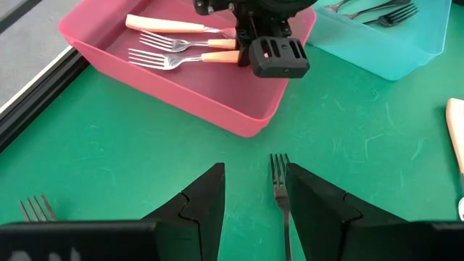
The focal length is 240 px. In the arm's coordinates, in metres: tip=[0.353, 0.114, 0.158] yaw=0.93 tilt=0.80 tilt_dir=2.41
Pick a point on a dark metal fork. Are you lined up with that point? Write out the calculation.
Dark metal fork: pixel (280, 180)
Where the gripper would land if lowered vertically: (230, 214)
Gap right in the image ≈ 0.056 m
Gap up in the image ≈ 0.035 m
Image right, in the arm's axes = (cos(yaw), sin(yaw)) = (cos(0.93), sin(0.93)) = (0.598, 0.802)
Image up, in the arm's axes = (-sin(yaw), cos(yaw)) = (-0.802, 0.598)
Move = gap right · image right + gap up · image up = 0.056 · (0.598, 0.802) + 0.035 · (-0.802, 0.598) = (0.005, 0.066) m
Target = tip + move = (0.353, 0.114) + (0.005, 0.066) = (0.358, 0.180) m
Distance to move = √(0.005² + 0.066²) = 0.066 m
Lined up (within 0.02 m)? 0.066 ≥ 0.02, so no
